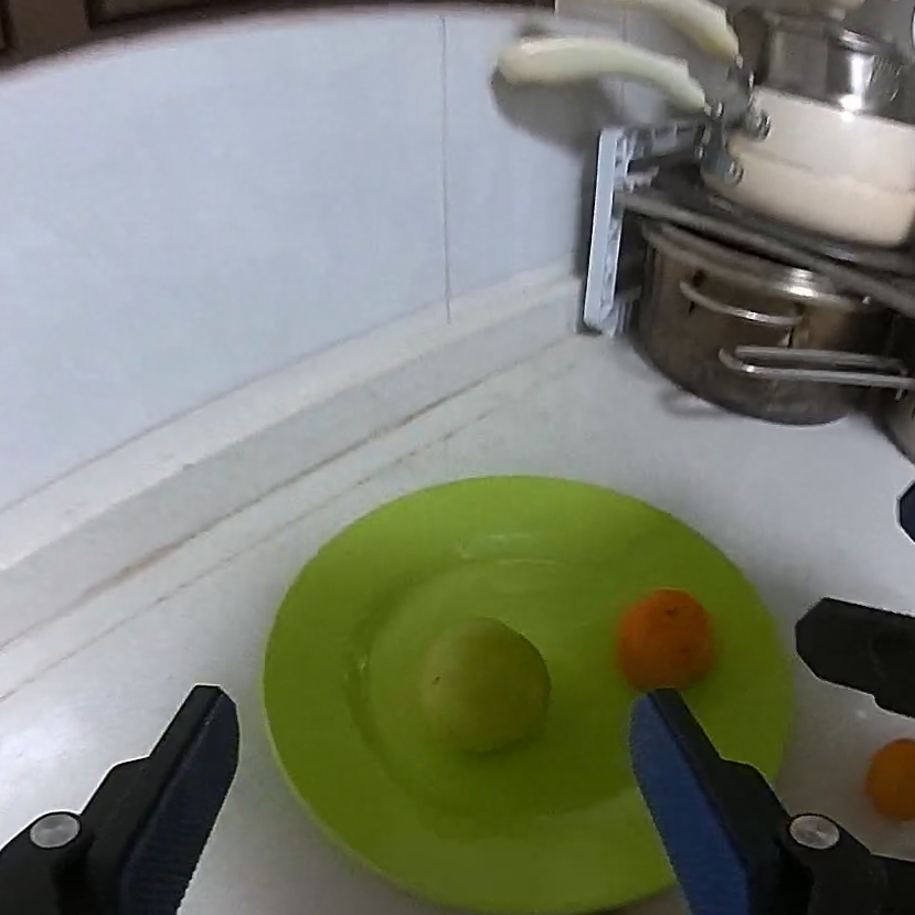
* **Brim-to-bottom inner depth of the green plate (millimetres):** 15
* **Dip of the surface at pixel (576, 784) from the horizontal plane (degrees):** 3
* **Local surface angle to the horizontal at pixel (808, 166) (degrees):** 74
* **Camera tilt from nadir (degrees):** 53
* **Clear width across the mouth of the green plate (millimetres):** 199
